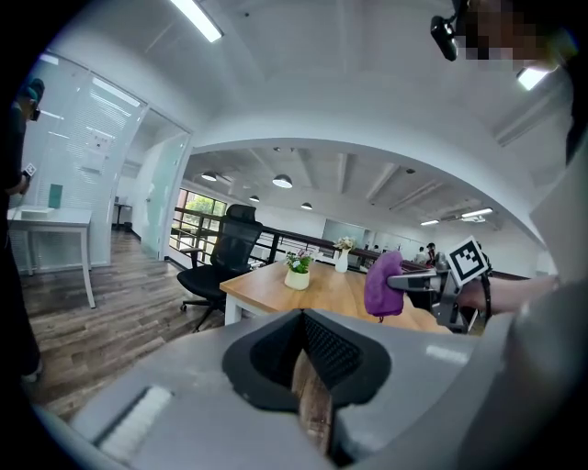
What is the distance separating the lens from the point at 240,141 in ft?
5.828

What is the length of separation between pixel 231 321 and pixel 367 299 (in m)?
0.543

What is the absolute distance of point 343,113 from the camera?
4.562 feet

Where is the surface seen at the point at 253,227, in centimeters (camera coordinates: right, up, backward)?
(-45.4, 10.7, -137.0)

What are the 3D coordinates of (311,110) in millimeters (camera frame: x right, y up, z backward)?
(193, 1739, -1496)

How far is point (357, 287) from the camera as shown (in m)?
0.827

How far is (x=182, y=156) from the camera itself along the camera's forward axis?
73.11 inches

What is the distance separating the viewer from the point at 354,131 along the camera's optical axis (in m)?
1.350

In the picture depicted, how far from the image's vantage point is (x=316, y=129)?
1461mm

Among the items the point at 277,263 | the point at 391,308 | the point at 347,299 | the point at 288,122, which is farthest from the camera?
the point at 288,122

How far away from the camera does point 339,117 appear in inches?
55.14

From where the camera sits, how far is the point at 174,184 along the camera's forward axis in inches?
74.30

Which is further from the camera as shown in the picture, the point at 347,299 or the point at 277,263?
the point at 277,263

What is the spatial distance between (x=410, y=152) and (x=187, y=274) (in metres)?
2.618

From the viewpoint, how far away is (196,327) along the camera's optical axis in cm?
90.0

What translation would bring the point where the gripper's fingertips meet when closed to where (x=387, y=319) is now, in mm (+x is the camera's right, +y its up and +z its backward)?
(372, -297, -369)

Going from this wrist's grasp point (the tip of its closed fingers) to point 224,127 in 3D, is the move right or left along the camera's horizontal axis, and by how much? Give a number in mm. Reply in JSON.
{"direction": "left", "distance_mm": 1286}

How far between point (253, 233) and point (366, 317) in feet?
3.931

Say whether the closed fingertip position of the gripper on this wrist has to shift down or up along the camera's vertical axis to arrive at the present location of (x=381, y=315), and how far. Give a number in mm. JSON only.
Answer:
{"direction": "down", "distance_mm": 118}

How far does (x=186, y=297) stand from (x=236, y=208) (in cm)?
120.7

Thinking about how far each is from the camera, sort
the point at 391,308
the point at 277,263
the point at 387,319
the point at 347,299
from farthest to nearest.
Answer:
the point at 277,263 → the point at 347,299 → the point at 387,319 → the point at 391,308

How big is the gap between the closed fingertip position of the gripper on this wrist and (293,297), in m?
0.466

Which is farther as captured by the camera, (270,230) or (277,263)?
(270,230)

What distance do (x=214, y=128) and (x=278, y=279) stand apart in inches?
115.70

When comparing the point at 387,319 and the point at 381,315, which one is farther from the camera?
the point at 387,319

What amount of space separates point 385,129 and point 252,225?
1.933 m

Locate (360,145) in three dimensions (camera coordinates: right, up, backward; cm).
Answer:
(71.6, 105.5, -133.3)
